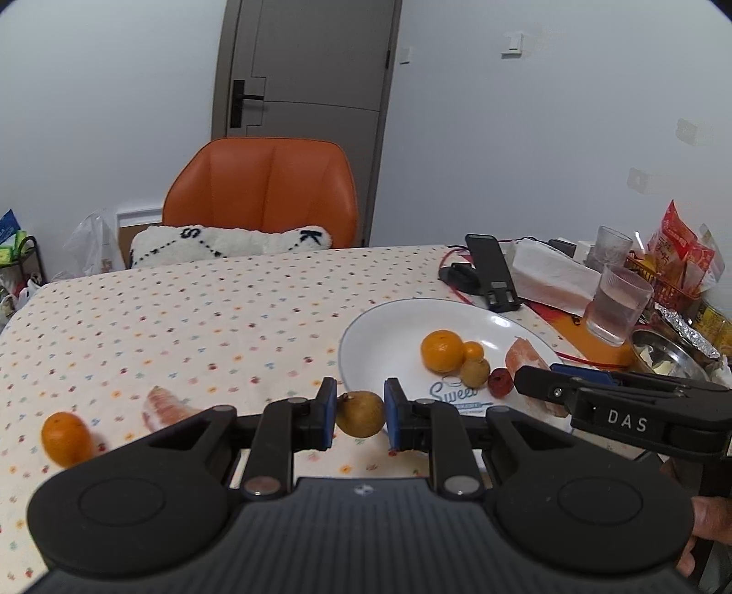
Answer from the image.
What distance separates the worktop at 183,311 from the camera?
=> About 34.1cm.
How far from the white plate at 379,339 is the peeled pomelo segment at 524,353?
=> About 13.2cm.
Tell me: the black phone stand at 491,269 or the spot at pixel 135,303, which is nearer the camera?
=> The spot at pixel 135,303.
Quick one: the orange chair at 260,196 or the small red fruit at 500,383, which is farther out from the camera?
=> The orange chair.
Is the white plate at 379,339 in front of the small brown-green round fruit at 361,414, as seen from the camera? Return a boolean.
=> False
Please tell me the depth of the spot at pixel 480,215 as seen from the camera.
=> About 114.8cm.
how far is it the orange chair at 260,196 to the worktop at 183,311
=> About 50.9cm.
